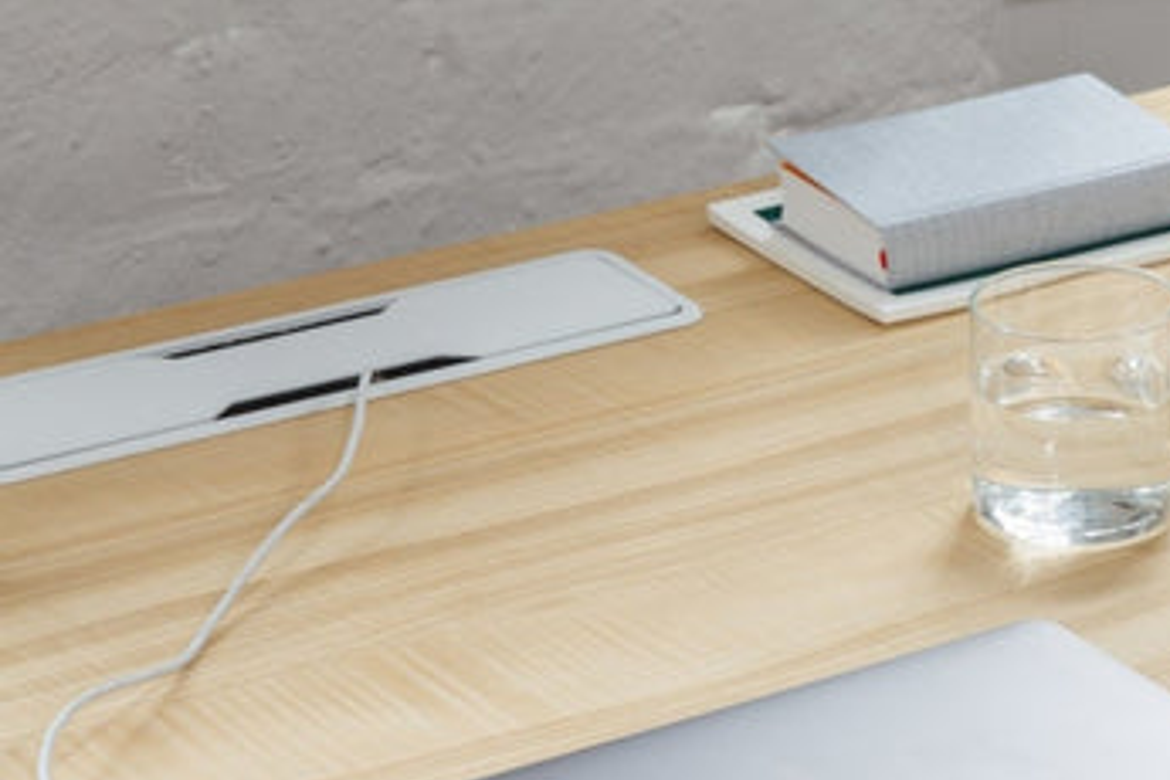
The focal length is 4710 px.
<question>How far does the camera sit from the spot at pixel (x=995, y=717)? (Unit: meters)</question>
<answer>1.59 metres</answer>
<question>I'm trying to figure out if the spot at pixel (x=357, y=683) or the white book under stack @ (x=988, y=198) is closer to the camera. Which?</question>
<answer>the spot at pixel (x=357, y=683)</answer>
<question>Is the camera closer to the spot at pixel (x=913, y=76) than to the spot at pixel (x=639, y=269)?</question>
<answer>no</answer>
<question>Estimate the true distance between the white book under stack @ (x=988, y=198) and the clear drinking glass @ (x=1076, y=405). (Unit: meters)</question>
<answer>0.19 metres</answer>
<question>I'd like the distance from the camera to the clear drinking glass. (Unit: meters)</question>
<answer>1.75 metres</answer>
